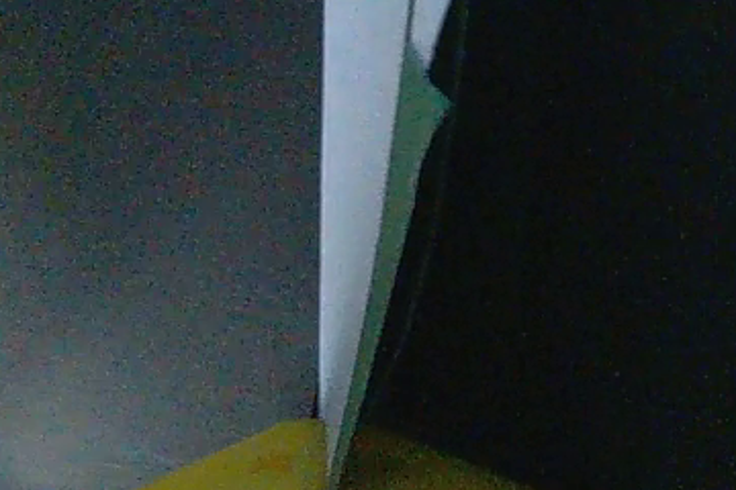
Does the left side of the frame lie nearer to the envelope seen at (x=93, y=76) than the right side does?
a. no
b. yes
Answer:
b
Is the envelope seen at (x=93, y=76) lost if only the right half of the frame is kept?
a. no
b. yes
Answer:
b
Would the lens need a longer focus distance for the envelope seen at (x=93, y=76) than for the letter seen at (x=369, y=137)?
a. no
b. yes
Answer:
b
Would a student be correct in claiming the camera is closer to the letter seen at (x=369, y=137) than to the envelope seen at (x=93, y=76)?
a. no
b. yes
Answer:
b
